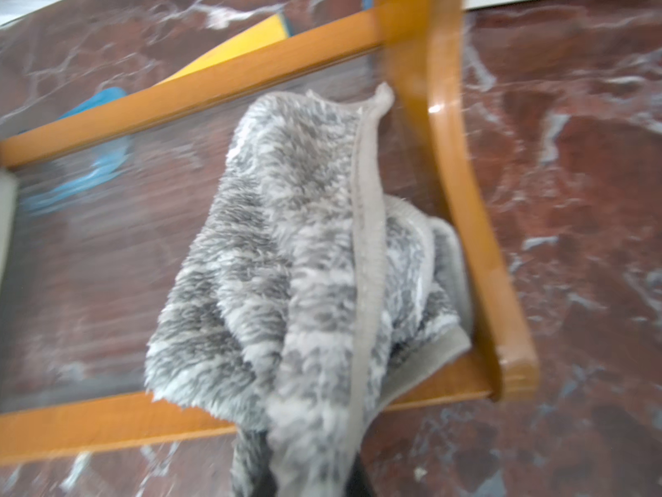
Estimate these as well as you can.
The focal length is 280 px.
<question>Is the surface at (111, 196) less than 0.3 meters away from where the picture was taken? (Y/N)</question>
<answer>Y.</answer>
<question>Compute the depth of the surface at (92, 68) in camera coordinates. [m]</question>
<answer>0.229</answer>
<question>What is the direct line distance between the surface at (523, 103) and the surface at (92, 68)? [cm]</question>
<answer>33.0</answer>
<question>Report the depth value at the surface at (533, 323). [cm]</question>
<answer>13.1</answer>
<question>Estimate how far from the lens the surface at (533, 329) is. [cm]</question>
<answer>13.0</answer>
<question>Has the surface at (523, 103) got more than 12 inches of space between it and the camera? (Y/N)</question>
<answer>N.</answer>
